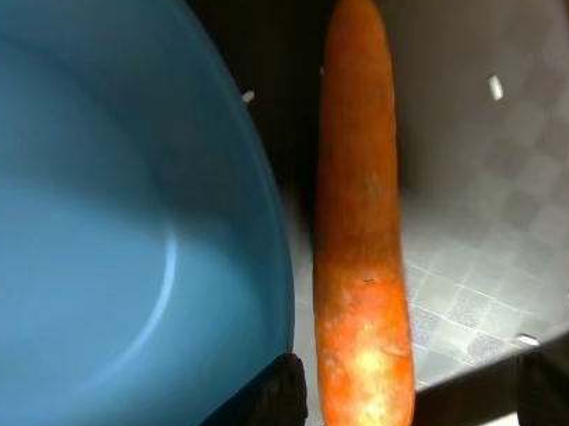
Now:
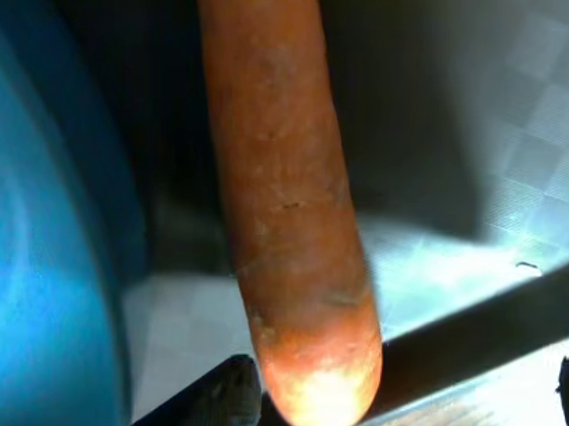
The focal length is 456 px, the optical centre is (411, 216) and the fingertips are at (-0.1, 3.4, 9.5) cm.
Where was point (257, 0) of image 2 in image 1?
[362, 146]
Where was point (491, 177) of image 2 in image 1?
[502, 267]
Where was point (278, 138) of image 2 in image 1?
[366, 233]
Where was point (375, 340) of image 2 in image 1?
[412, 386]
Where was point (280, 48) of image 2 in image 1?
[373, 175]
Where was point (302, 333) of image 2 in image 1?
[364, 374]
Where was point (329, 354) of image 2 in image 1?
[381, 392]
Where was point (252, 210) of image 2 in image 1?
[341, 281]
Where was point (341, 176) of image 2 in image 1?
[400, 262]
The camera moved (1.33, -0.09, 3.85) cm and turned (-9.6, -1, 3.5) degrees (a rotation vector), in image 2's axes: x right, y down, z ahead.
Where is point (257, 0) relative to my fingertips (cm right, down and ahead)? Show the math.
Match in image 1: (362, 146)
Lens distortion: small
Corrected for the turn = (362, 146) rotated by (9.6, 1, -3.5) degrees = (361, 68)
Disparity in x = 361 − 257 = 104 px
Pixels from centre = 361 − 411 = -50 px
Depth = (focal length × move right − pixels from centre × move ahead) / disparity = (456 × 1.33 − (-50) × 3.85) / 104 = (606.48 − (-192.5)) / 104 = 798.98 / 104 = 7.7 cm
Right of the camera = (x − centre x) × depth / focal length = (257 − 411) × 7.7 / 456 = -2.6 cm
Down from the camera = (y − centre y) × depth / focal length = (0 − 216) × 7.7 / 456 = -3.6 cm
From the fingertips = (right, down, depth) − fingertips = (-2.6, -3.6, 7.7) − (-0.1, 3.4, 9.5) = (-2.5, -7.0, -1.8) cm
Between the fingers? no
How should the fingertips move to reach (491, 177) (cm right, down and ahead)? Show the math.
Match in image 1: (502, 267)
Lens distortion: small
Corrected for the turn = (502, 267) rotated by (9.6, 1, -3.5) degrees = (511, 185)
Disparity in x = 511 − 491 = 20 px
Pixels from centre = 511 − 411 = 100 px
Depth = (focal length × move right − pixels from centre × move ahead) / disparity = (456 × 1.33 − 100 × 3.85) / 20 = (606.48 − 385) / 20 = 221.48 / 20 = 11.1 cm
Right of the camera = (x − centre x) × depth / focal length = (491 − 411) × 11.1 / 456 = 1.9 cm
Down from the camera = (y − centre y) × depth / focal length = (177 − 216) × 11.1 / 456 = -0.9 cm
From the fingertips = (right, down, depth) − fingertips = (1.9, -0.9, 11.1) − (-0.1, 3.4, 9.5) = (2.0, -4.3, 1.6) cm
Between the fingers? no
